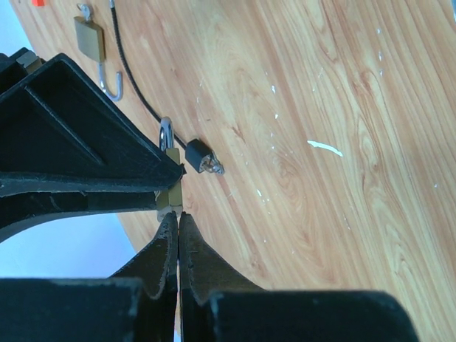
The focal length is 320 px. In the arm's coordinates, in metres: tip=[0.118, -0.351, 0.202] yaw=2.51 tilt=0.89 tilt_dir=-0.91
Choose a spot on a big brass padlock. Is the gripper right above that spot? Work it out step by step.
Big brass padlock: at (88, 31)
Going straight down, the gripper lands at: (365, 107)
Gap right in the image: about -0.404 m
Gap up in the image: about -0.022 m, after correcting for the viewing angle (in raw pixels, the point is above the landing spot)
Image right, in the arm's axes = (cos(yaw), sin(yaw)) = (cos(2.51), sin(2.51)) = (-0.807, 0.590)
Image up, in the arm's axes = (-sin(yaw), cos(yaw)) = (-0.590, -0.807)
Move = gap right * image right + gap up * image up = -0.404 * (-0.807, 0.590) + (-0.022) * (-0.590, -0.807) = (0.339, -0.221) m
New position = tip + move = (0.118, -0.351) + (0.339, -0.221) = (0.457, -0.572) m
Length of the move = sqrt(0.339^2 + (-0.221)^2) = 0.405 m
Lined up (within 0.02 m)? 0.405 >= 0.02, so no
